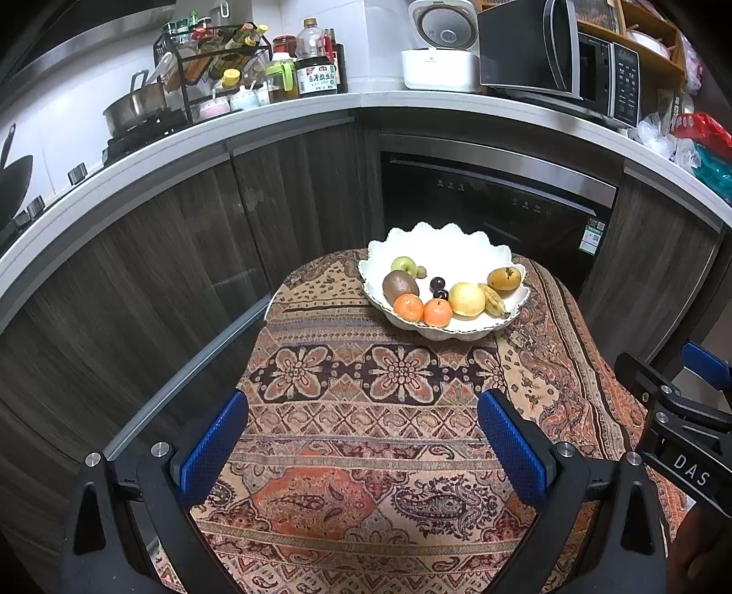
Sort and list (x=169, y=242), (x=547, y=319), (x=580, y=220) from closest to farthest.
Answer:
(x=169, y=242), (x=547, y=319), (x=580, y=220)

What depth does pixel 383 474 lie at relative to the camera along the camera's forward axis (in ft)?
0.909

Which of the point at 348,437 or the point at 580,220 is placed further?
the point at 580,220

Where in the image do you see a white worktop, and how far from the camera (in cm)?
(274, 112), 39.0 cm

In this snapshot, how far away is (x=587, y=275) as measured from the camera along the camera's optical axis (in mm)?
514

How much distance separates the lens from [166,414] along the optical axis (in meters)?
0.439

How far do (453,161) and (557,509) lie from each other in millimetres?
674

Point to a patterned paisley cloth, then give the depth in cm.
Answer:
(366, 439), 31.1 cm

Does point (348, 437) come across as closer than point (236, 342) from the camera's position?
Yes

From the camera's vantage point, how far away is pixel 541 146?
41.3 centimetres

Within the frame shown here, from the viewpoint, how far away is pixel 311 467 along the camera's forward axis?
28.8 centimetres

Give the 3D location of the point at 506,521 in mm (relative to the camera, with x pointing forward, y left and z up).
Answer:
(213, -157, -230)

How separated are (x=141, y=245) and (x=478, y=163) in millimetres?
669

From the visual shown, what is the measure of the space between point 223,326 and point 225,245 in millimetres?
166

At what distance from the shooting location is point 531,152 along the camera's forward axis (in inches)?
17.23

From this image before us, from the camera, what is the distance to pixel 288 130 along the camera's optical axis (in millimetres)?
457

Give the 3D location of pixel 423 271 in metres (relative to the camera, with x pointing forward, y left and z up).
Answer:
(0.504, -0.110, 0.072)

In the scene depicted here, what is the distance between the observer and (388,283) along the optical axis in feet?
1.455

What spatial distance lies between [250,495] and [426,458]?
0.689 feet
